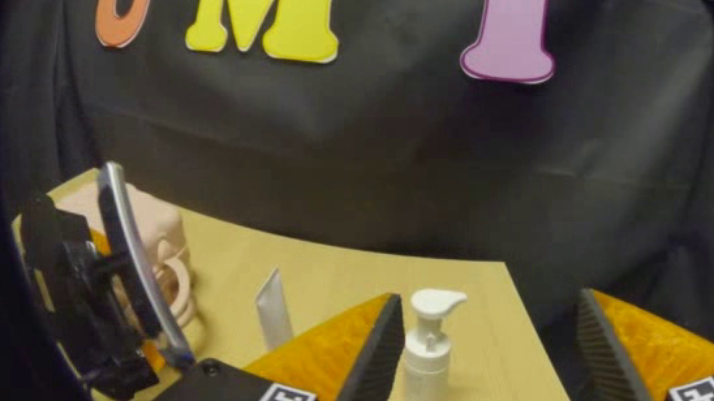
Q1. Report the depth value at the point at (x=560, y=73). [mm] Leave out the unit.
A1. 670

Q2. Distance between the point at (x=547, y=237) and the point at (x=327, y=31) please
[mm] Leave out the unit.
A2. 616

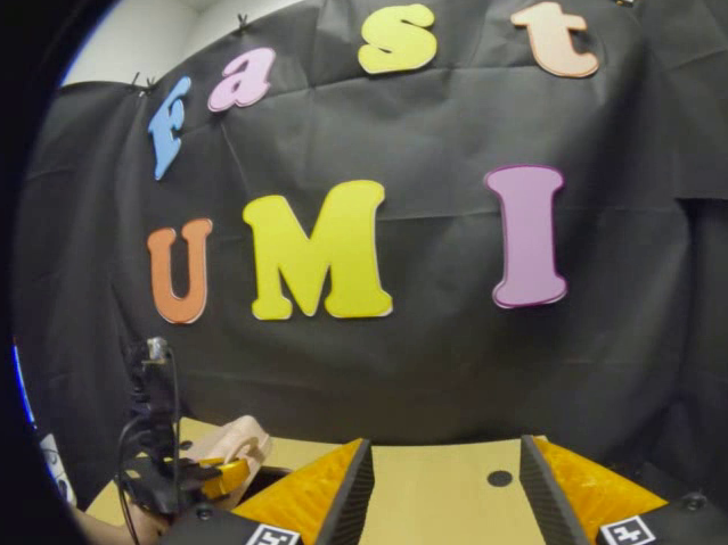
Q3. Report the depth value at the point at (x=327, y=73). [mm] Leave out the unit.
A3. 795

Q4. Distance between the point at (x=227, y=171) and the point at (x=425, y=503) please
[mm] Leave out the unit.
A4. 989

